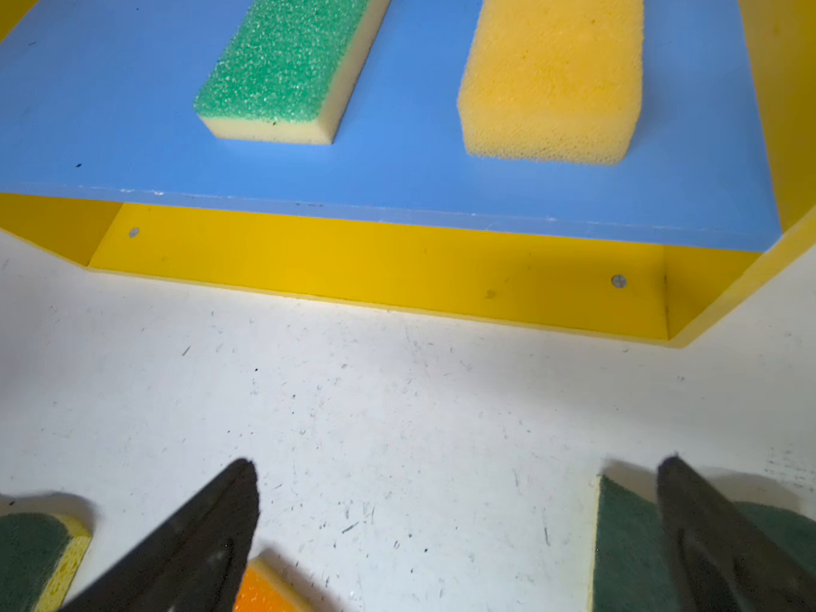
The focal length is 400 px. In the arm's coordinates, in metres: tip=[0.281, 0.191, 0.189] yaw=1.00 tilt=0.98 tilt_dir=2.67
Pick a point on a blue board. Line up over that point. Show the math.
Blue board: at (71, 117)
Spot straight below the gripper: (499, 481)
Error right in the image ≈ -0.239 m
Error up in the image ≈ 0.183 m
Image right, in the arm's axes = (cos(yaw), sin(yaw)) = (cos(1.00), sin(1.00)) = (0.540, 0.841)
Image up, in the arm's axes = (-sin(yaw), cos(yaw)) = (-0.841, 0.540)
Move = error right × image right + error up × image up = -0.239 × (0.540, 0.841) + 0.183 × (-0.841, 0.540) = (-0.283, -0.102) m
Target = tip + move = (0.281, 0.191) + (-0.283, -0.102) = (-0.002, 0.089) m
Distance to move = √((-0.283)² + (-0.102)²) = 0.301 m
Lined up before moving (within 0.02 m)? 0.301 ≥ 0.02, so no
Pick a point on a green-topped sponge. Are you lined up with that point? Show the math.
Green-topped sponge: at (274, 92)
Spot straight below the gripper: (499, 481)
Error right in the image ≈ -0.087 m
Error up in the image ≈ 0.152 m
Image right, in the arm's axes = (cos(yaw), sin(yaw)) = (cos(1.00), sin(1.00)) = (0.540, 0.841)
Image up, in the arm's axes = (-sin(yaw), cos(yaw)) = (-0.841, 0.540)
Move = error right × image right + error up × image up = -0.087 × (0.540, 0.841) + 0.152 × (-0.841, 0.540) = (-0.175, 0.009) m
Target = tip + move = (0.281, 0.191) + (-0.175, 0.009) = (0.106, 0.200) m
Distance to move = √((-0.175)² + 0.009²) = 0.175 m
Lined up (within 0.02 m)? 0.175 ≥ 0.02, so no
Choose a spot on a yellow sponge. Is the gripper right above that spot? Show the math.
Yellow sponge: at (552, 77)
Spot straight below the gripper: (499, 481)
Error right in the image ≈ 0.040 m
Error up in the image ≈ 0.130 m
Image right, in the arm's axes = (cos(yaw), sin(yaw)) = (cos(1.00), sin(1.00)) = (0.540, 0.841)
Image up, in the arm's axes = (-sin(yaw), cos(yaw)) = (-0.841, 0.540)
Move = error right × image right + error up × image up = 0.040 × (0.540, 0.841) + 0.130 × (-0.841, 0.540) = (-0.088, 0.104) m
Target = tip + move = (0.281, 0.191) + (-0.088, 0.104) = (0.193, 0.295) m
Distance to move = √((-0.088)² + 0.104²) = 0.136 m
Lined up (within 0.02 m)? 0.136 ≥ 0.02, so no
